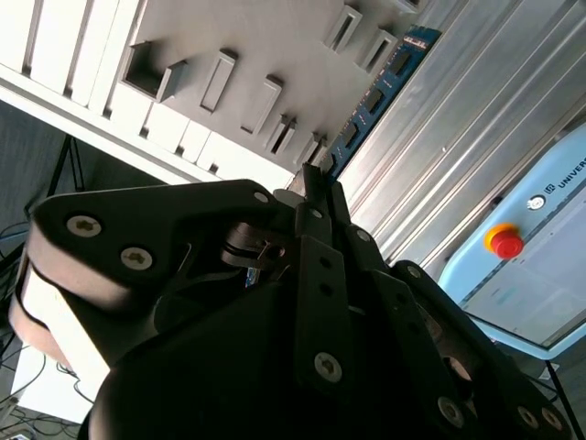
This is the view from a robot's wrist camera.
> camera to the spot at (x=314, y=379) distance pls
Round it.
0.07 m
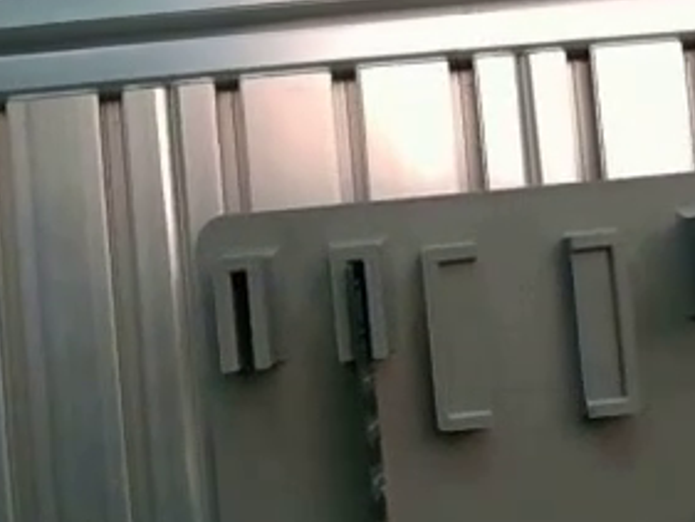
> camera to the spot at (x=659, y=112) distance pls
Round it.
0.33 m
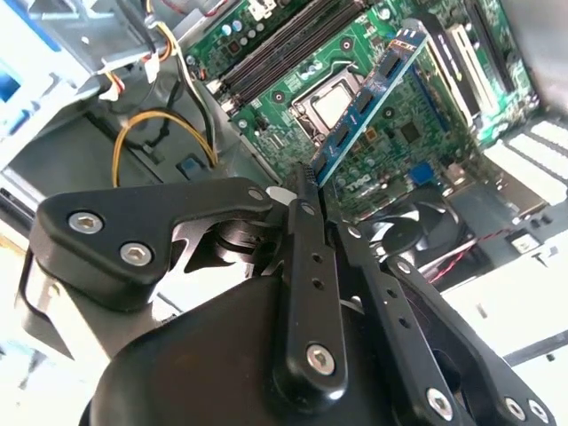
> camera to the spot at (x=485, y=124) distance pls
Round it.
0.34 m
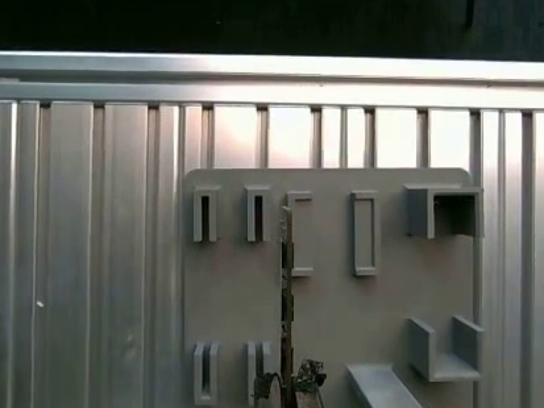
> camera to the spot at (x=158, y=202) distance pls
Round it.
0.37 m
